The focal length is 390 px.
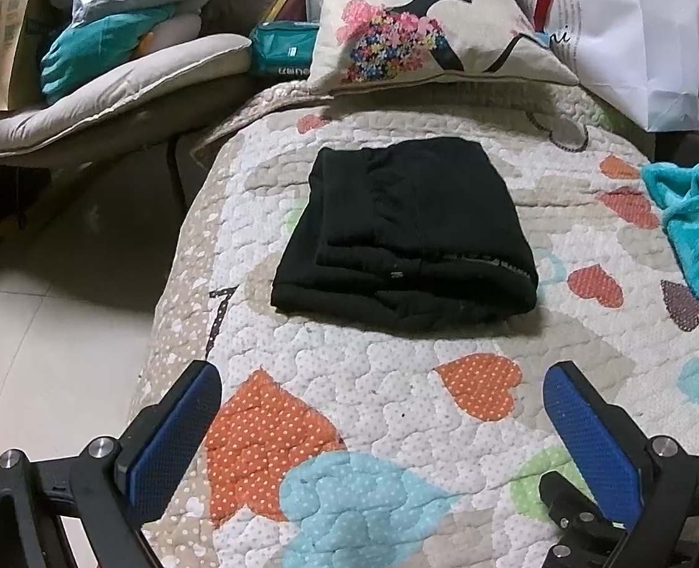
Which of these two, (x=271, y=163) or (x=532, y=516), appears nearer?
(x=532, y=516)

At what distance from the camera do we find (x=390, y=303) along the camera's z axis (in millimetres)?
266

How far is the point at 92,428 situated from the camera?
52.2 centimetres

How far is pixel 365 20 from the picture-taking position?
41.6 centimetres

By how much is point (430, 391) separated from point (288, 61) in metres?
0.499

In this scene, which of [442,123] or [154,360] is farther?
[442,123]

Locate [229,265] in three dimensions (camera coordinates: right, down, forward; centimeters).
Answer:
(-10.1, -1.4, 31.5)

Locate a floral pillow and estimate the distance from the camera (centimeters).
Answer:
(416, 23), 41.4 centimeters

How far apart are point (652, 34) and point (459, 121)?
15.54 inches

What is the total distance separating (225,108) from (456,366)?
0.478 meters

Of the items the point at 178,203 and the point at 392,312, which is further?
the point at 178,203

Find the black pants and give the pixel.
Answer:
(410, 230)

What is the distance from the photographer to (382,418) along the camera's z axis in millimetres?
224

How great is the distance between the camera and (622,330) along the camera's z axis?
28.0 centimetres

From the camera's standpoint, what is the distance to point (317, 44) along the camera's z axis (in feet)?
1.503

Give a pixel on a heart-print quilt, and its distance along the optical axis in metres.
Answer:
[385, 455], 0.208 metres

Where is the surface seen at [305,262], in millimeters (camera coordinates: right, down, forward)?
(-31, -15, 274)

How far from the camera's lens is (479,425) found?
223mm

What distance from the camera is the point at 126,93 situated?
1.379ft

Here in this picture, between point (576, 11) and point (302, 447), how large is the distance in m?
0.745
